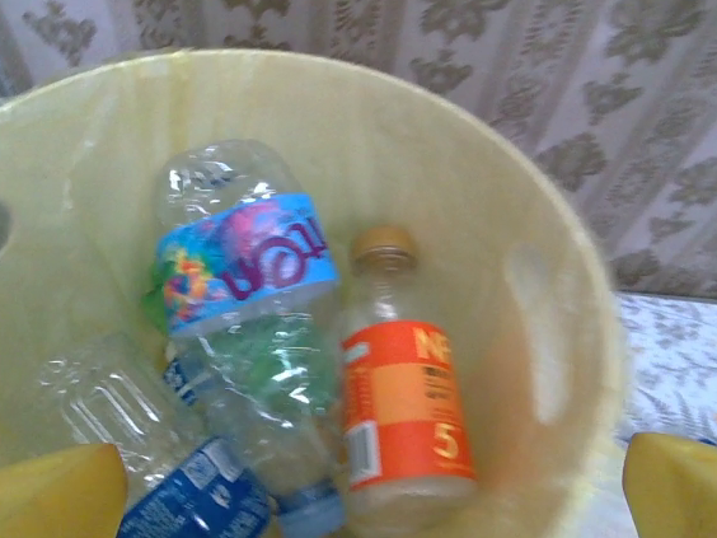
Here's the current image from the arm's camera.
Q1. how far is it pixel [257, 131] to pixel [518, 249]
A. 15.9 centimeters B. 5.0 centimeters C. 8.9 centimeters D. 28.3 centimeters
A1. A.

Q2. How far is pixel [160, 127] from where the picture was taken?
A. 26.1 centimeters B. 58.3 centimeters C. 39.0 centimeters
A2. A.

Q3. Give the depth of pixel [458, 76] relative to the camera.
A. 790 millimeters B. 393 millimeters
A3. B.

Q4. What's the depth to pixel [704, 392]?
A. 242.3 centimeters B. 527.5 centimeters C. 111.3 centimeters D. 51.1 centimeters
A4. D.

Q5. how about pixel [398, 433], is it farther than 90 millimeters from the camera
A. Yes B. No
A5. A.

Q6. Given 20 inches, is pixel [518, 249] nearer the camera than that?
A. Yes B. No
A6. A.

